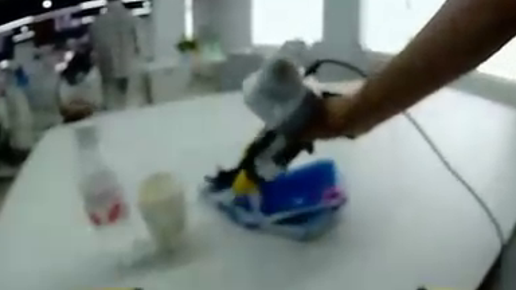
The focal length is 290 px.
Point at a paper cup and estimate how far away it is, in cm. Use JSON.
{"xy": [160, 211], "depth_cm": 30.8}
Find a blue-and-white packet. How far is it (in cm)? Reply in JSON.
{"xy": [292, 202], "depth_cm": 40.9}
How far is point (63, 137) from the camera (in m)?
0.756
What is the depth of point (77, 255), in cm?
31.1
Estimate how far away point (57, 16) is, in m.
1.989
